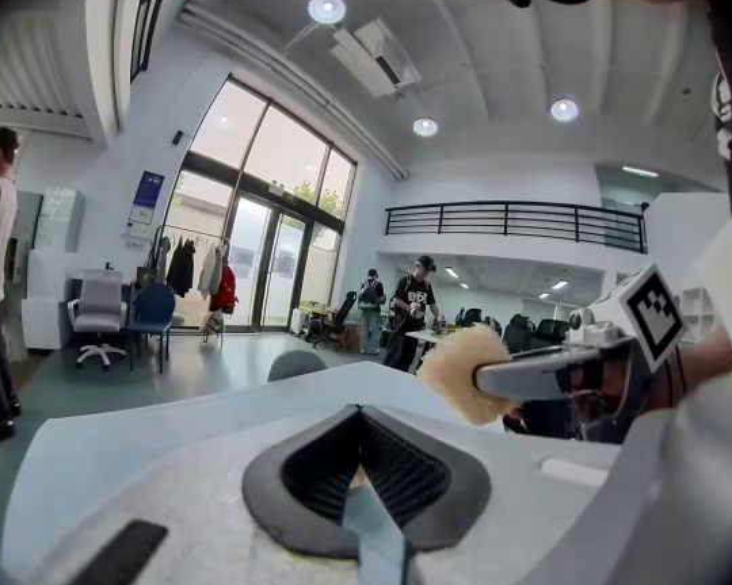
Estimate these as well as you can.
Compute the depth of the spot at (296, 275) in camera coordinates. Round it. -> Approximately 407 centimetres
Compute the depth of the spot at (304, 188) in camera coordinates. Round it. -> Approximately 399 centimetres
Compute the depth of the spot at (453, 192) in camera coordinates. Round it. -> Approximately 473 centimetres
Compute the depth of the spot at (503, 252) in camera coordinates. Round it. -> Approximately 396 centimetres
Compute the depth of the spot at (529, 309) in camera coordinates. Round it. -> Approximately 543 centimetres
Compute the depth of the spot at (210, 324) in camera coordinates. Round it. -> Approximately 241 centimetres
